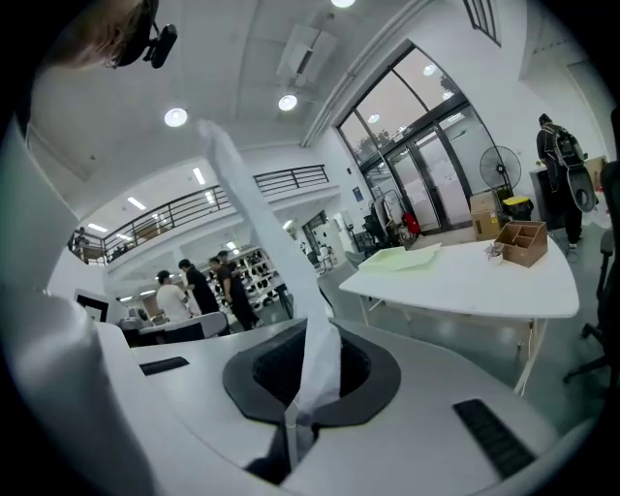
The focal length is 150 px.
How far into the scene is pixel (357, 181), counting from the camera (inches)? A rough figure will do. 170 in
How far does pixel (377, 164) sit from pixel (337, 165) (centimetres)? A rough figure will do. 143 cm
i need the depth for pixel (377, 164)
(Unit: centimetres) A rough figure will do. 384 cm
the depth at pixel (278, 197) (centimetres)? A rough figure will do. 406 cm
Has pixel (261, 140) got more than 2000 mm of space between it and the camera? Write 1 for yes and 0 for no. 1
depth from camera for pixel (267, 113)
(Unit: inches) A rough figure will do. 150 in
